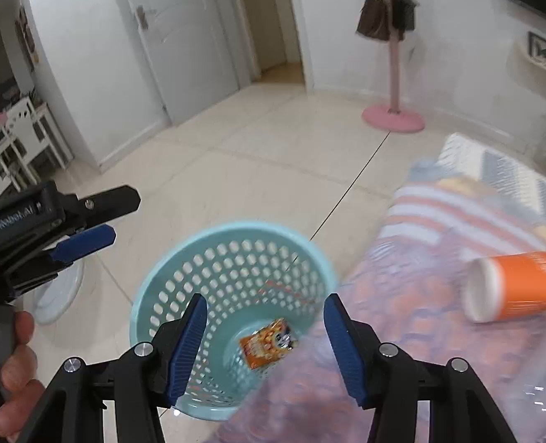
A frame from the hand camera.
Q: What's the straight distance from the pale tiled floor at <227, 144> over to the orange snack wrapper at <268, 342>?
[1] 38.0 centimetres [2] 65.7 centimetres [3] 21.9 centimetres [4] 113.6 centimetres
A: [4] 113.6 centimetres
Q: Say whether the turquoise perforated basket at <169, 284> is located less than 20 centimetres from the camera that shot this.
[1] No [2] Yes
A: [1] No
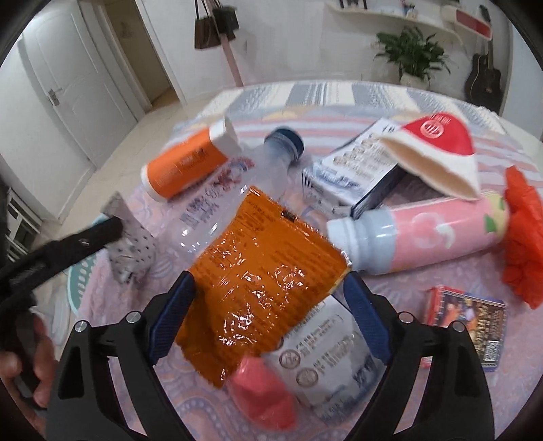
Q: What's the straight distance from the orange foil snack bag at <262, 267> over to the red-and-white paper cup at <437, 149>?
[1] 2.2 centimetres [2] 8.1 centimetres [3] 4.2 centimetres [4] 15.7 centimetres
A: [4] 15.7 centimetres
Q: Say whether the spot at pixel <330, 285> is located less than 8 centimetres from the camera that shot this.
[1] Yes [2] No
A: [2] No
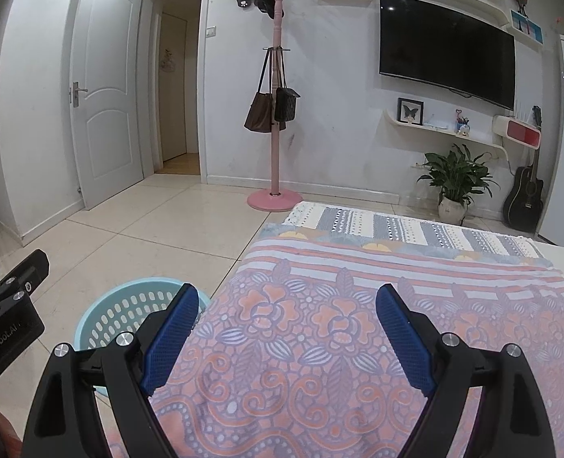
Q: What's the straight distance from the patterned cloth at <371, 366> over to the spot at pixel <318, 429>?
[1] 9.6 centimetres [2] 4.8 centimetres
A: [1] 9.6 centimetres
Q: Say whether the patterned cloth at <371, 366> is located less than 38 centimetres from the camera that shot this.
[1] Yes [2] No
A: [1] Yes
